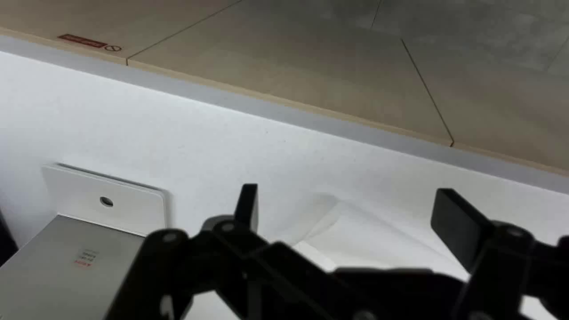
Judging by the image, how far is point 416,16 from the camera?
3.379 feet

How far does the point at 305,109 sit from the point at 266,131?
0.292 feet

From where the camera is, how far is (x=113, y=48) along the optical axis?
498 millimetres

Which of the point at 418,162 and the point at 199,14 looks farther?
the point at 199,14

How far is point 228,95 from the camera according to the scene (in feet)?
1.34

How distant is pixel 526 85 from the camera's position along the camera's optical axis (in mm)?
769

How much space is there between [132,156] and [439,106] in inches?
19.28

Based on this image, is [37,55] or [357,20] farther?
[357,20]

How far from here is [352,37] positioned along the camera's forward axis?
83.0 centimetres

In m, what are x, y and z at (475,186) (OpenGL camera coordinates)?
(0.223, -0.029, -0.384)

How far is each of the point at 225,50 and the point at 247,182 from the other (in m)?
0.27

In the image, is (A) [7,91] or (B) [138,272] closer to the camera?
(B) [138,272]

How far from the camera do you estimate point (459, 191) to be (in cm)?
39.2

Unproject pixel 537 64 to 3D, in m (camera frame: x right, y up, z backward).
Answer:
(0.811, 0.314, -1.054)

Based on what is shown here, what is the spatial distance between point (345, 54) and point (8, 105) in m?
0.58

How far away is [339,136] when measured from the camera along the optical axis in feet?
1.25

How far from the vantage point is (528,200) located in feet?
1.25

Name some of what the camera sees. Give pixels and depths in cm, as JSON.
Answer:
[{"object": "tissue", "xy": [373, 235], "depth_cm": 45.1}]
